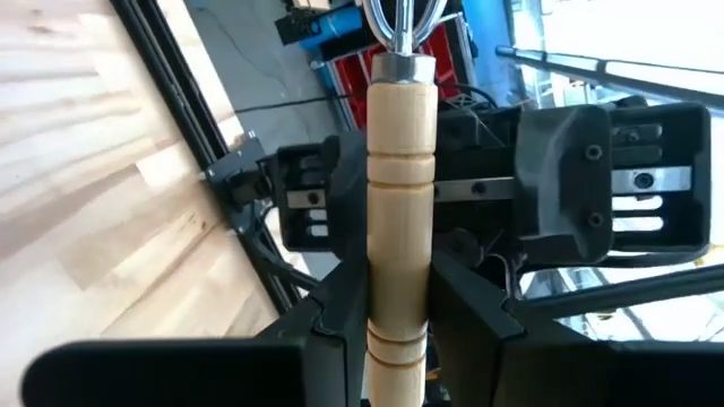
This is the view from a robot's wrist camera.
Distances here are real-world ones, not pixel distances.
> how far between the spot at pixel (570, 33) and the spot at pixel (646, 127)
410 centimetres
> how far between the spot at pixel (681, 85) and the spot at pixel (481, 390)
243 centimetres
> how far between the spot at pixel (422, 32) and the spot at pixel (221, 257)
57 centimetres
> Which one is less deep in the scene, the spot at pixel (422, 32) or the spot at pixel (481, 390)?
The spot at pixel (481, 390)
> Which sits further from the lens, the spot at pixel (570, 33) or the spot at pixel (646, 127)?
The spot at pixel (570, 33)
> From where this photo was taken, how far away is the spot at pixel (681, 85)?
182 centimetres
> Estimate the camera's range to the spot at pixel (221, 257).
59 centimetres
